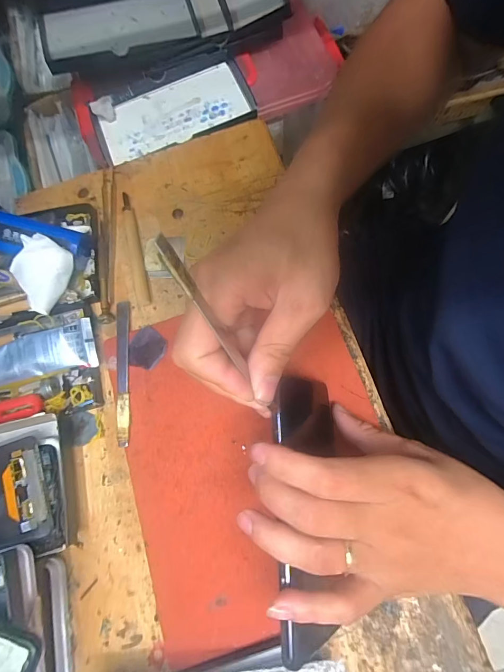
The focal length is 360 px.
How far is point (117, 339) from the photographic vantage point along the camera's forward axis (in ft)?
1.056

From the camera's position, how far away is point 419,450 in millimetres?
244

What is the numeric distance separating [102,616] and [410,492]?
24.8 cm

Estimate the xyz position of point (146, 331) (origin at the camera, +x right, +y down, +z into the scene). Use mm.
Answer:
(-95, -4, 319)

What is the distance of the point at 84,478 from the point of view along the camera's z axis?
0.299m

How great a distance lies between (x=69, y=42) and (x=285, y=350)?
46.5 cm

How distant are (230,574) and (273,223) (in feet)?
0.819

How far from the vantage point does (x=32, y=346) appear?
0.988ft

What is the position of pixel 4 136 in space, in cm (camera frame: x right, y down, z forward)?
(-36.9, -29.8, 52.7)

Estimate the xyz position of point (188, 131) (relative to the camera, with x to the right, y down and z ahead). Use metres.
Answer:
(-0.074, -0.237, 0.409)

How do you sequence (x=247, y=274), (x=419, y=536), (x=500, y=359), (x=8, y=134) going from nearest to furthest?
1. (x=247, y=274)
2. (x=419, y=536)
3. (x=500, y=359)
4. (x=8, y=134)

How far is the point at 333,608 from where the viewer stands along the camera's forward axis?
0.194 metres

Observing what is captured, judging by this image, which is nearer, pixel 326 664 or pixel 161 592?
pixel 326 664

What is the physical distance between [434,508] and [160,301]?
10.46 inches

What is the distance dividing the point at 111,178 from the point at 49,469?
0.284 m

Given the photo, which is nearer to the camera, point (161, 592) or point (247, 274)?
point (247, 274)

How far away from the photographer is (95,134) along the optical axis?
0.422 metres

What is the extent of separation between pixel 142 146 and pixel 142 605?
1.474 ft

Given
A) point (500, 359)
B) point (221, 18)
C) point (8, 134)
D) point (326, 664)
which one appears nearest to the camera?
point (326, 664)

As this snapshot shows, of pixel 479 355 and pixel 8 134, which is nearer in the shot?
pixel 479 355

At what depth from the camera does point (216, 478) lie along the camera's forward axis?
286 millimetres

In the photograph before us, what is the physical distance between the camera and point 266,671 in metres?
0.236

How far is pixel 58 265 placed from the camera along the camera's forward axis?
0.303m
